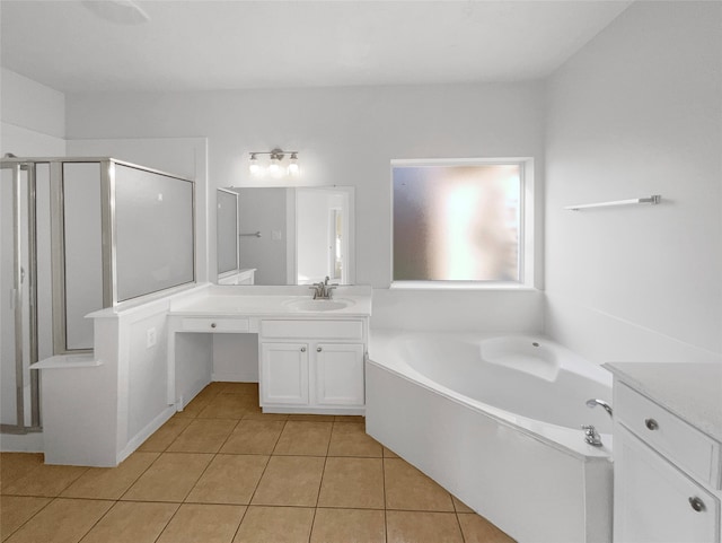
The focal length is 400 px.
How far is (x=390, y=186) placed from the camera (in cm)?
313

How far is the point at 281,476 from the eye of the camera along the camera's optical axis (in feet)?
6.73

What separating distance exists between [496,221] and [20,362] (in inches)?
133

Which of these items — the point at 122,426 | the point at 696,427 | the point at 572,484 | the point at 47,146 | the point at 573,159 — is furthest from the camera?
the point at 47,146

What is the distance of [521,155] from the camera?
3.06 m

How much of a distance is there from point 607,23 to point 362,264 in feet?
6.96

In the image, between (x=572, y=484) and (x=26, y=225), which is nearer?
(x=572, y=484)

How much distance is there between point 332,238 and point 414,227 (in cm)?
71

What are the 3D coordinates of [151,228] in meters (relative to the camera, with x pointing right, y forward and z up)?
(-1.40, 2.65, 0.29)

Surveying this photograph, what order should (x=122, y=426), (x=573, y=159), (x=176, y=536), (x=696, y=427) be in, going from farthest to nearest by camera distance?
(x=573, y=159), (x=122, y=426), (x=176, y=536), (x=696, y=427)

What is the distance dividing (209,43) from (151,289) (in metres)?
1.59

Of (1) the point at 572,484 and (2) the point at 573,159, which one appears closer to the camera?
(1) the point at 572,484

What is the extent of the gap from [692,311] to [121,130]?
12.8 ft

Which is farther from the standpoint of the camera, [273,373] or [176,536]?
[273,373]

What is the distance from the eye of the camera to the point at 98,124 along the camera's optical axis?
3213mm

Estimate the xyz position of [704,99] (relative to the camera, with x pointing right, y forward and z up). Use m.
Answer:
(1.37, 1.59, 0.69)

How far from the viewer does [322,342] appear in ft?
8.55

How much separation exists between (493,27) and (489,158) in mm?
1020

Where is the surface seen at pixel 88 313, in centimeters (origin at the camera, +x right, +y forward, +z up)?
(-156, 227, -24)

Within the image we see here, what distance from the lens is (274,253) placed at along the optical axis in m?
3.21

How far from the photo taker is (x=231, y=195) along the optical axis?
3217 millimetres

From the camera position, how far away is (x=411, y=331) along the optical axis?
3133 millimetres

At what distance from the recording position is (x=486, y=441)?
67.7 inches
